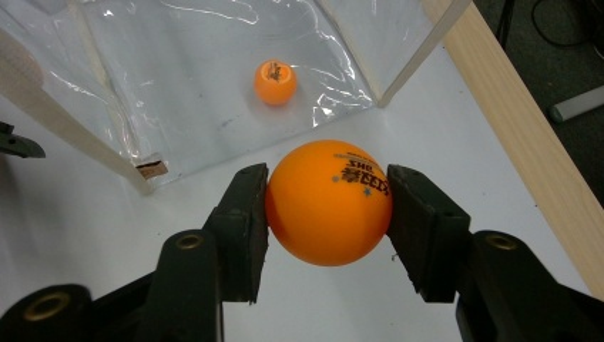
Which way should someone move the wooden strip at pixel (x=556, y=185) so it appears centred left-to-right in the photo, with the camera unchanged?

left

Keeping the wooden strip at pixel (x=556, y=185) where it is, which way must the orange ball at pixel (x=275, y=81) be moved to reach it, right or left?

right

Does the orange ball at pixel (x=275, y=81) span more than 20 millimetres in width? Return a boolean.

true

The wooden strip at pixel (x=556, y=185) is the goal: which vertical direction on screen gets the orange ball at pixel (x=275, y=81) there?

down

